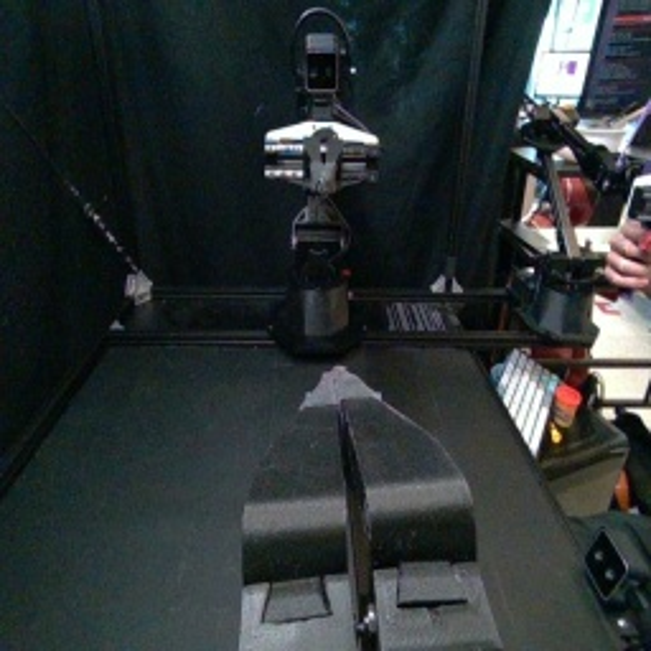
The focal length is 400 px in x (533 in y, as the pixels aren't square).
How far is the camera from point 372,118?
94.3cm

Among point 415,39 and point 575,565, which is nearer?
point 575,565

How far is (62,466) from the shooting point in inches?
22.98

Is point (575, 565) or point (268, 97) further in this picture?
point (268, 97)

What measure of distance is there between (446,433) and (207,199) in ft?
2.327

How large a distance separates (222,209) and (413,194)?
0.479m

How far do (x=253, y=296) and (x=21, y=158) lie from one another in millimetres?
501

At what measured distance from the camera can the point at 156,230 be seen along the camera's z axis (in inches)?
40.00

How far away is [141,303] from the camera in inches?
38.20

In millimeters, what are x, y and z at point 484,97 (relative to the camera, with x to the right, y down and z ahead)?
(376, -411, 931)

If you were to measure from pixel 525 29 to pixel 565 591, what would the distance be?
83.3 cm

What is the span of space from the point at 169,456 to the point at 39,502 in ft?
0.556

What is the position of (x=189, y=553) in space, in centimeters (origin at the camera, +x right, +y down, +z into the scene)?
(-16.7, 20.7, 48.9)

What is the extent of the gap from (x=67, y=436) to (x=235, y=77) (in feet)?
2.158

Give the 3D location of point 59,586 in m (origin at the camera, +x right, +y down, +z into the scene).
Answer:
(-0.306, 0.222, 0.455)

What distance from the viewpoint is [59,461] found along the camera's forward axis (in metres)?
0.592

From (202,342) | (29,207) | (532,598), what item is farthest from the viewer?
(202,342)

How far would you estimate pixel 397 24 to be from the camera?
87.3cm

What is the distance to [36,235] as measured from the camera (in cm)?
66.7

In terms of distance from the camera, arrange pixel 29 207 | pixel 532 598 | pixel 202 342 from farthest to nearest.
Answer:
pixel 202 342
pixel 29 207
pixel 532 598

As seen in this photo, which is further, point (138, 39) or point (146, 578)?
point (138, 39)

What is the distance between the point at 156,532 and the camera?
20.02 inches

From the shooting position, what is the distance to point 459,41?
871mm
